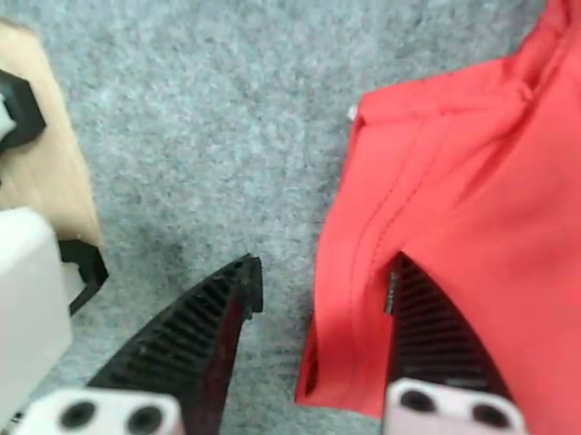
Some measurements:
From this vantage point, how far off is the spot at 193,362?
Looking through the camera, the spot at 193,362 is about 8.9 cm away.

Can you tell how far the spot at 42,248 is from the camera?
The camera sees the spot at 42,248 at a depth of 9.2 cm.

How far back from the lens is the spot at 78,33?
The distance from the camera to the spot at 78,33 is 10.5 cm.

What's the depth of the spot at 312,364 in this frame?
Measured from the camera, the spot at 312,364 is 13.6 cm away.

Along the viewing direction, how far away is the spot at 477,256?
The distance from the camera to the spot at 477,256 is 11.0 cm.

Quick one: depth of the spot at 178,50?
The distance from the camera to the spot at 178,50 is 10.4 cm.

